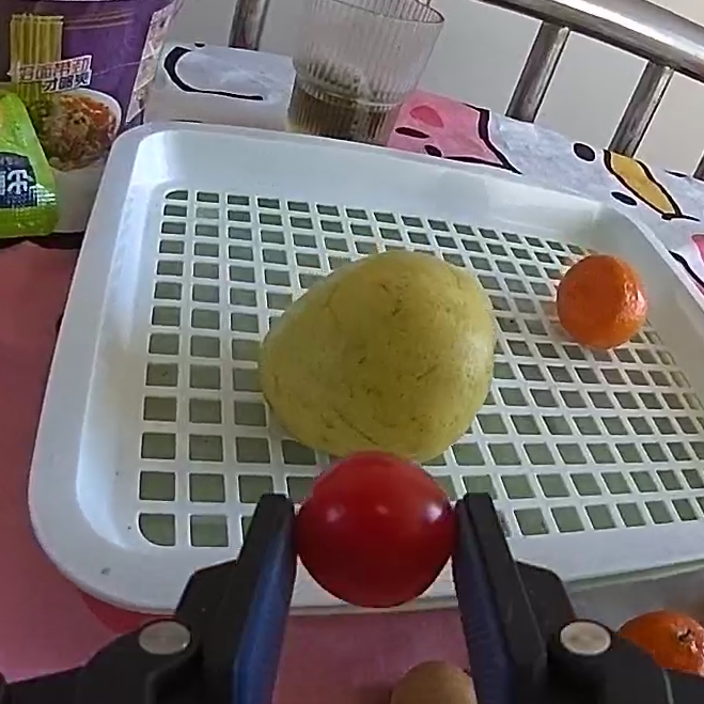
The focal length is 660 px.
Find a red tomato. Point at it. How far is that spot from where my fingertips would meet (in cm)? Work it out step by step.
Where the fingertips would meet: pixel (370, 516), depth ≈ 13.1 cm
Red tomato: pixel (374, 530), depth ≈ 11.2 cm
Ahead = object depth − fingertip depth = 11.2 − 13.1 = -1.9 cm
Right of the fingertips ≈ 0.1 cm
Down from the fingertips ≈ -0.2 cm
Distance = √(ahead² + right² + down²) = √((-1.9)² + 0.1² + (-0.2)²) = 1.9 cm
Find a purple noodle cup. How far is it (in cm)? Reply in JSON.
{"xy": [67, 58], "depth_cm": 27.2}
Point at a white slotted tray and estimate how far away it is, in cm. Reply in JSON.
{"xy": [83, 400], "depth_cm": 17.8}
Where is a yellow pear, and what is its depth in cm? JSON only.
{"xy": [379, 354], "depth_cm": 18.0}
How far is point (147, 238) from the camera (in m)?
0.28
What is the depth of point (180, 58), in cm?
46.3
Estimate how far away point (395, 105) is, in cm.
38.7
